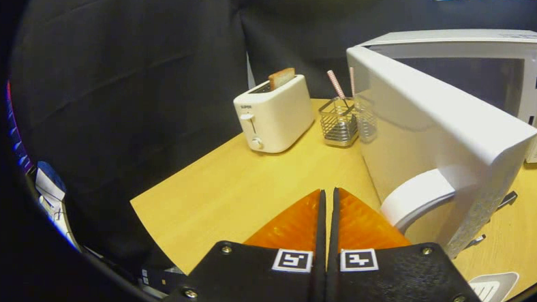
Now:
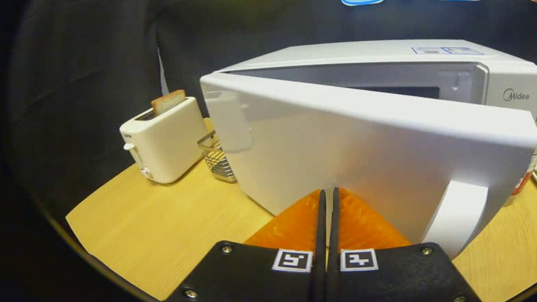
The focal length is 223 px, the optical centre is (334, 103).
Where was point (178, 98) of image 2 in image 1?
[290, 74]
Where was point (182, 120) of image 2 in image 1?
[295, 94]
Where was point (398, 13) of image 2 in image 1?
[477, 8]
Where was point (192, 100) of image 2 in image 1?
[301, 77]
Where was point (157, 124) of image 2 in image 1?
[277, 96]
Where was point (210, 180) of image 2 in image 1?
[321, 147]
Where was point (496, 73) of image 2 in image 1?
out of view
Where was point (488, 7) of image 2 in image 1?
out of view
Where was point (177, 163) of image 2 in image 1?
[288, 133]
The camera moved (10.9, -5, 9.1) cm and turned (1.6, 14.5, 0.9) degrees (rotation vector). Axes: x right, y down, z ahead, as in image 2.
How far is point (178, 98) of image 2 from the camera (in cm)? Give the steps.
Match in image 1: (290, 74)
Lens distortion: too large to triangulate
Depth ≈ 42.9 cm
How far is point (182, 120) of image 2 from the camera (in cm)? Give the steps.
Match in image 1: (295, 94)
Lens distortion: too large to triangulate
Depth ≈ 41.9 cm
